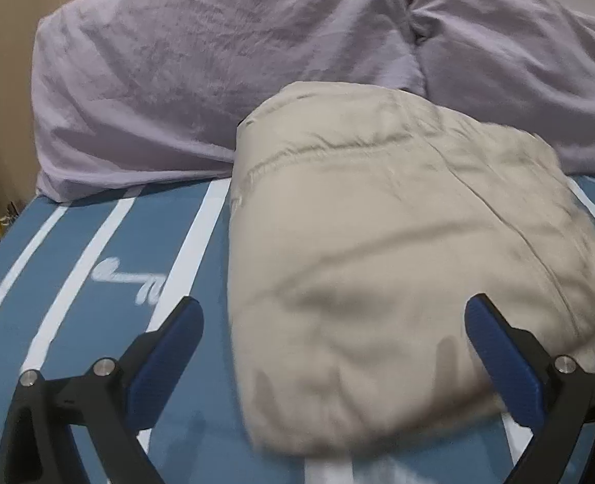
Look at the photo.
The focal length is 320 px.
What distance separates the point at <166, 201> from the camera (centimetres)? Reply in plain English.
37.7cm.
Where along the depth axis is the point at <579, 136>, counting from the camera (centimetres)? Reply in plain English.
Looks like 32.8cm.
distance from camera to the point at <404, 363> (centimetres)? Reply in plain English.
I'd say 11.5cm.
Which is farther away in this picture, the point at <498, 445> or the point at <188, 272>? Reply in plain English.
The point at <188, 272> is more distant.
